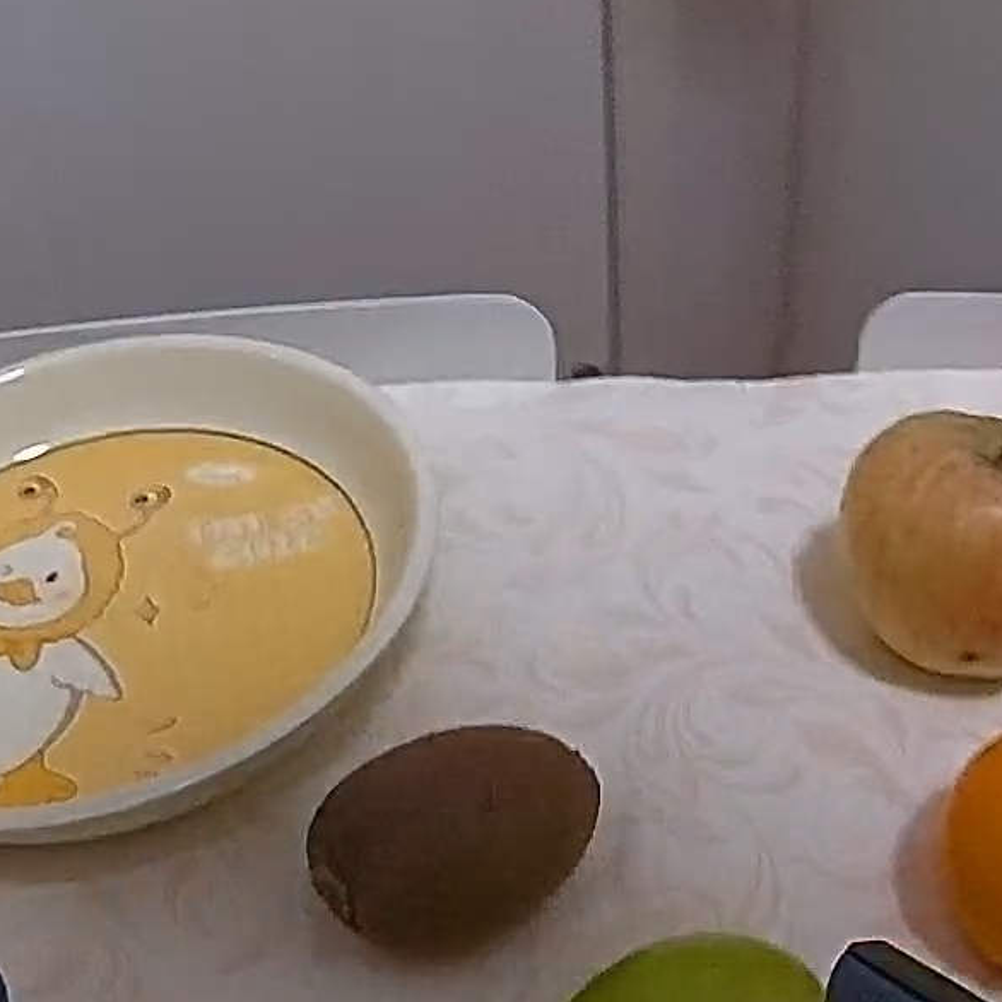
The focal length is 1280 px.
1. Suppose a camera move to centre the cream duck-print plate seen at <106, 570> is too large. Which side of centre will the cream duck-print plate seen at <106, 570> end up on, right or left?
right
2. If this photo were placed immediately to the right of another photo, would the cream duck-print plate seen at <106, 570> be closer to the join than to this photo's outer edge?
yes
